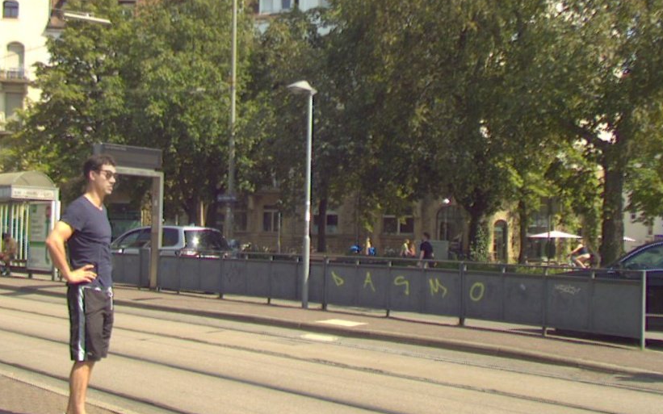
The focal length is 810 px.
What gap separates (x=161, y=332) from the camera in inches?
563

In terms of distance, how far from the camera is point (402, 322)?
13657 millimetres

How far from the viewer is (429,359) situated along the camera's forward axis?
11.0 meters

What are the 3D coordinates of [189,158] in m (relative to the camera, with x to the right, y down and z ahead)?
(-5.57, -1.85, 30.96)

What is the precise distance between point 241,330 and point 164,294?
15.9 feet

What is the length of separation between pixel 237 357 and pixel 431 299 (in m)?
3.61

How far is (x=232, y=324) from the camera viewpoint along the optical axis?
14515mm

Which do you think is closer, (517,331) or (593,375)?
(593,375)

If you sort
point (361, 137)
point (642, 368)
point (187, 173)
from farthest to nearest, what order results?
1. point (187, 173)
2. point (361, 137)
3. point (642, 368)

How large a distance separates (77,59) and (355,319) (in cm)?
2734

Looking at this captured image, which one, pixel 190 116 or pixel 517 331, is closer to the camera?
pixel 517 331

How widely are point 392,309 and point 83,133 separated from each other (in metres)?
28.1

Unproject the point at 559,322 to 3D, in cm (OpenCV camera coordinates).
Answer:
(314, 157, 1177)

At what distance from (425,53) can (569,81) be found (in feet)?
15.1

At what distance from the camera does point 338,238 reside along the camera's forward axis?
5065 cm

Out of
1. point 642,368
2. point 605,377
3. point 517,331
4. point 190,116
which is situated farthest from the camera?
point 190,116

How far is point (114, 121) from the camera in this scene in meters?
32.7

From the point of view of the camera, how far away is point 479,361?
10583 mm

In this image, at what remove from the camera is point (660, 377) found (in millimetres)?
10106

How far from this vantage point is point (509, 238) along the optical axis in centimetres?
4732

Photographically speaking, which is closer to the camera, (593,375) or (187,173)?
(593,375)

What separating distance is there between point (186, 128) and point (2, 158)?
2205 cm

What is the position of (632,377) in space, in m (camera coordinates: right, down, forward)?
(3.50, 1.95, 9.99)
